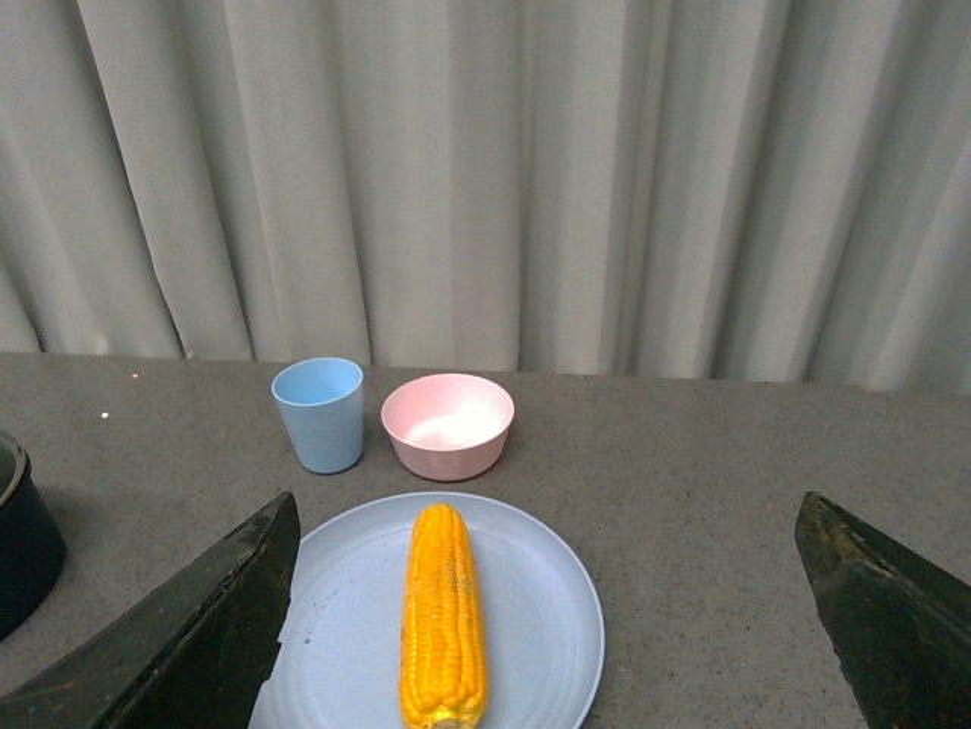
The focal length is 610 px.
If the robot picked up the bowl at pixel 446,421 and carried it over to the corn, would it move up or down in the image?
down
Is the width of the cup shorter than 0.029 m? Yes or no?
no
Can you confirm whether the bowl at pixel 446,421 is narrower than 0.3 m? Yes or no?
yes
